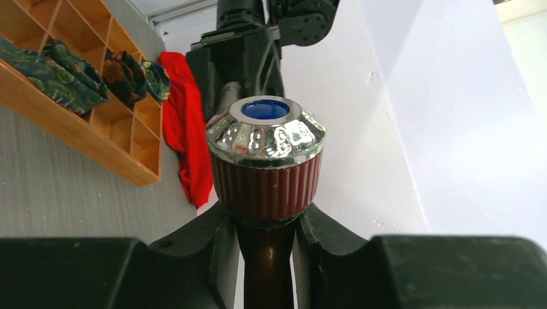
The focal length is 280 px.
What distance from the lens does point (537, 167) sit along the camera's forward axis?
69.3 cm

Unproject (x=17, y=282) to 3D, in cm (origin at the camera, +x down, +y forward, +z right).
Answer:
(1.4, 3.1, -2.8)

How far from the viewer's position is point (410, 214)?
716mm

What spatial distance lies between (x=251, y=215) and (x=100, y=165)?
42.6 cm

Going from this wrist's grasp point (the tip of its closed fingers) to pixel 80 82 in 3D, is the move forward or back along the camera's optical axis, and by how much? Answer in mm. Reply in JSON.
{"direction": "forward", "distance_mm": 175}

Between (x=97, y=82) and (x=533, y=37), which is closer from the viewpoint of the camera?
(x=97, y=82)

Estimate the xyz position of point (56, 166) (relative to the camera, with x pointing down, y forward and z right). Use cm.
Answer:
(1.1, 35.2, -27.3)

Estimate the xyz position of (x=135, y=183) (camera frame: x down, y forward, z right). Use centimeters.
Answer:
(4.7, 50.2, -24.4)

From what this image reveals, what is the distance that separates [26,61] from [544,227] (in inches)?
40.85

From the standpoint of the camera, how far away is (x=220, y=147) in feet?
0.272

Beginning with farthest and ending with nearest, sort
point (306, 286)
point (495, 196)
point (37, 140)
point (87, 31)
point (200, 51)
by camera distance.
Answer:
point (495, 196)
point (87, 31)
point (37, 140)
point (200, 51)
point (306, 286)

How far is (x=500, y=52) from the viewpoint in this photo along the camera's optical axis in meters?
0.740

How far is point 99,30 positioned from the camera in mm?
466

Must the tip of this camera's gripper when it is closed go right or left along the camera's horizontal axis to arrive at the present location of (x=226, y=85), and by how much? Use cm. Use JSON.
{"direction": "left", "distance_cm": 3.2}

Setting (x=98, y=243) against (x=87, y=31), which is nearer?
(x=98, y=243)

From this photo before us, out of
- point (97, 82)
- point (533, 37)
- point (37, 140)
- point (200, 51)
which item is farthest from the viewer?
point (533, 37)

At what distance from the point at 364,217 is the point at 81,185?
0.624 metres

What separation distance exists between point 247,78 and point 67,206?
0.307 meters

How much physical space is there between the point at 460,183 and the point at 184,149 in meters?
0.713

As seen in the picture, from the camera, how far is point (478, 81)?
0.738m

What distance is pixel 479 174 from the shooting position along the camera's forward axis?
70.9 cm

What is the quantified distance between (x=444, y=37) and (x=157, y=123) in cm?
78.6

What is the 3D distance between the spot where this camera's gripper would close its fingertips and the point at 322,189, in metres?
0.618

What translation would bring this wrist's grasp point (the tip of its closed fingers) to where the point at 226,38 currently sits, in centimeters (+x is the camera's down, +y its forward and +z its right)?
(-11.9, 8.5, -3.4)

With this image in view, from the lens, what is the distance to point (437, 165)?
72.4 cm

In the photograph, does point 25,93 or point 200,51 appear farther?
point 25,93

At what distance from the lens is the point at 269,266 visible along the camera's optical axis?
0.105 metres
